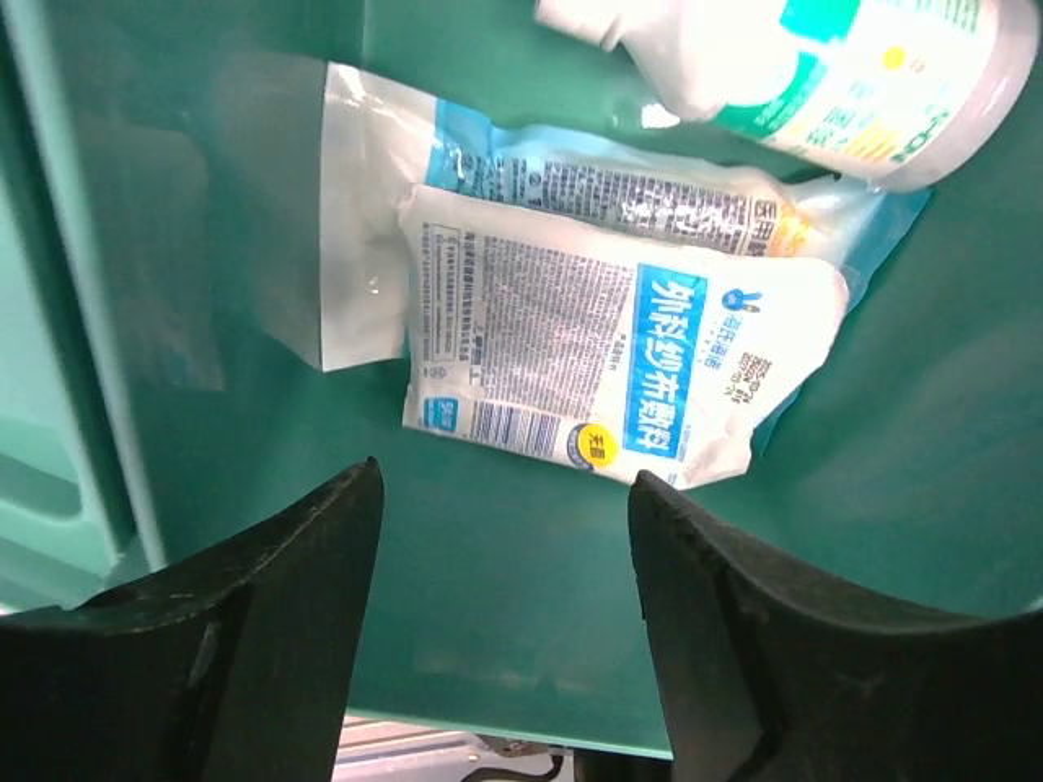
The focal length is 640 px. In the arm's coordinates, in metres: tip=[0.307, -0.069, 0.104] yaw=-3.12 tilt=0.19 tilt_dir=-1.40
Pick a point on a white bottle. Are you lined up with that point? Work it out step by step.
White bottle: at (885, 90)
Going straight down, the gripper lands at: (509, 362)
Offset right in the image ≈ 0.077 m
Offset up in the image ≈ 0.076 m
Image right, in the arm's axes = (cos(yaw), sin(yaw)) = (cos(-3.12), sin(-3.12)) = (-1.000, -0.022)
Image up, in the arm's axes = (-sin(yaw), cos(yaw)) = (0.022, -1.000)
Move = offset right × image right + offset up × image up = 0.077 × (-1.000, -0.022) + 0.076 × (0.022, -1.000) = (-0.075, -0.078) m
Target = tip + move = (0.307, -0.069) + (-0.075, -0.078) = (0.232, -0.147) m
Length of the move = √((-0.075)² + (-0.078)²) = 0.108 m
Lined up (within 0.02 m)? 0.108 ≥ 0.02, so no
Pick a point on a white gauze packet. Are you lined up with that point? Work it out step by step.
White gauze packet: at (580, 346)
Going straight down, the gripper lands at: (509, 362)
Offset right in the image ≈ 0.020 m
Offset up in the image ≈ 0.010 m
Image right, in the arm's axes = (cos(yaw), sin(yaw)) = (cos(-3.12), sin(-3.12)) = (-1.000, -0.022)
Image up, in the arm's axes = (-sin(yaw), cos(yaw)) = (0.022, -1.000)
Move = offset right × image right + offset up × image up = 0.020 × (-1.000, -0.022) + 0.010 × (0.022, -1.000) = (-0.020, -0.010) m
Target = tip + move = (0.307, -0.069) + (-0.020, -0.010) = (0.287, -0.079) m
Length of the move = √((-0.020)² + (-0.010)²) = 0.022 m
Lined up (within 0.02 m)? 0.022 ≥ 0.02, so no
